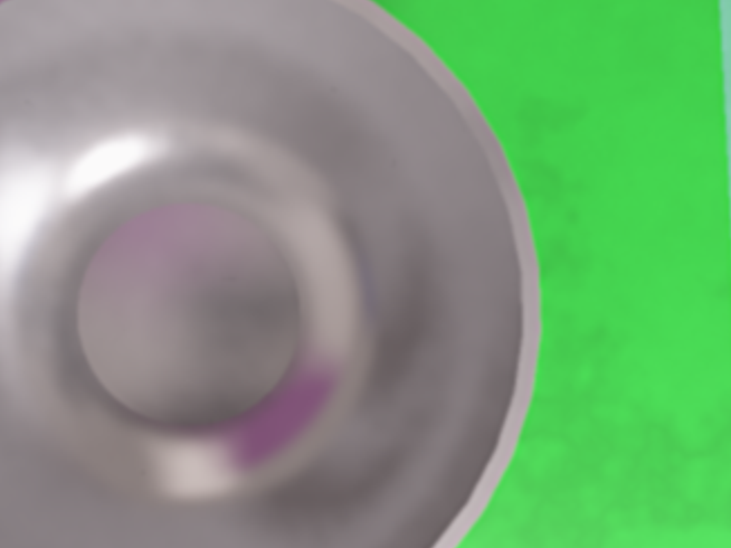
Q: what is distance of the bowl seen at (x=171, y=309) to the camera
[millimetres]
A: 185
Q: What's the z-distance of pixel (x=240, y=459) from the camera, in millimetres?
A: 185
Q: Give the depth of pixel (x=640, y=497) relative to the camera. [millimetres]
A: 203
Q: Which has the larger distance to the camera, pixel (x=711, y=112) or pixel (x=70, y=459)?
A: pixel (x=711, y=112)
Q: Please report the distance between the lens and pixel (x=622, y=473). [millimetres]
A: 203
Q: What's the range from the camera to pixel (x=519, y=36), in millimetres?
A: 203
